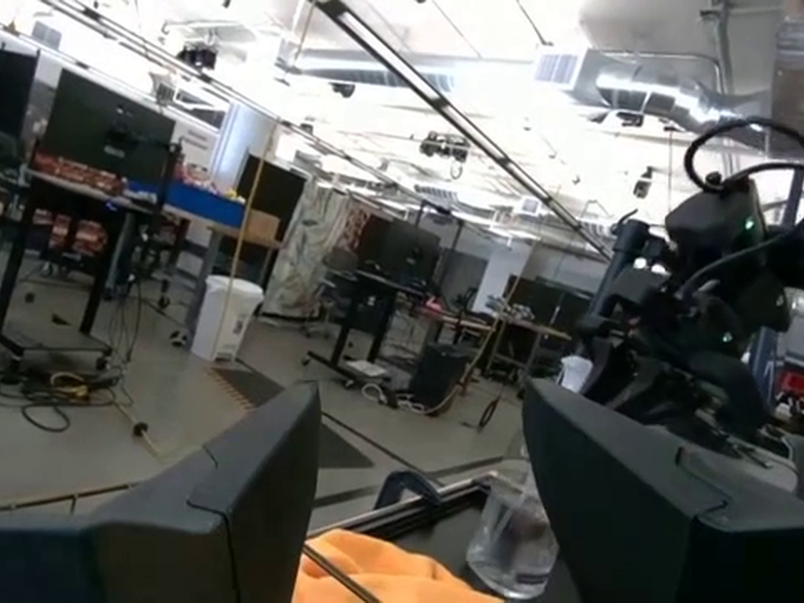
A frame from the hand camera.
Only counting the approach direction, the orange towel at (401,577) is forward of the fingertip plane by 24.4 centimeters.
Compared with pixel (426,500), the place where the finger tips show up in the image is higher.
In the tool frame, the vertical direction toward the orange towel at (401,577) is down.
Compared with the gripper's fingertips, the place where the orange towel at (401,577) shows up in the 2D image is lower.
